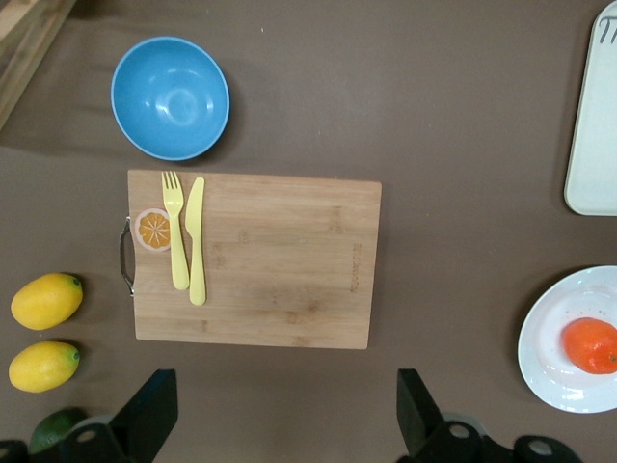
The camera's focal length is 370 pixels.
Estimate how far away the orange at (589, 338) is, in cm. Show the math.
Real size ~ 7.3 cm
Edges: (589, 318), (589, 372)
Apparent size = 372 - 318 = 54 px
Depth = focal length * real size / apparent size = 370 * 7.3 / 54 = 50.0 cm
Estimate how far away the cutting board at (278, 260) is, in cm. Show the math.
Real size ~ 32.4 cm
Edges: (135, 254), (374, 265)
Apparent size = sqrt((374 - 135)**2 + (265 - 254)**2) = 239 px
Depth = focal length * real size / apparent size = 370 * 32.4 / 239 = 50.2 cm
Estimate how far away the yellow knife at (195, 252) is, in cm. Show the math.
Real size ~ 16.8 cm
Edges: (194, 180), (196, 304)
Apparent size = sqrt((196 - 194)**2 + (304 - 180)**2) = 124 px
Depth = focal length * real size / apparent size = 370 * 16.8 / 124 = 50.1 cm
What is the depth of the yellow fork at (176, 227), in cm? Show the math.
Real size ~ 15.6 cm
Edges: (170, 172), (183, 288)
Apparent size = sqrt((183 - 170)**2 + (288 - 172)**2) = 117 px
Depth = focal length * real size / apparent size = 370 * 15.6 / 117 = 49.3 cm
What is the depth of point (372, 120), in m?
0.485
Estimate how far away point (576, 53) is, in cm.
47.3
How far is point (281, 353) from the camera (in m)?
0.548
